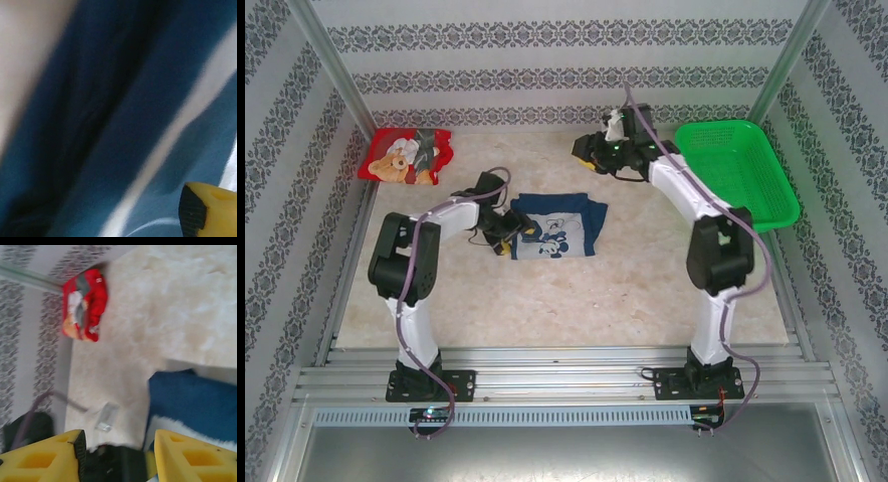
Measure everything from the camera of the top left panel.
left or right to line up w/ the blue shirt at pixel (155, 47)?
right
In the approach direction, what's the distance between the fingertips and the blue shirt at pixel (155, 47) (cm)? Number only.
0.9
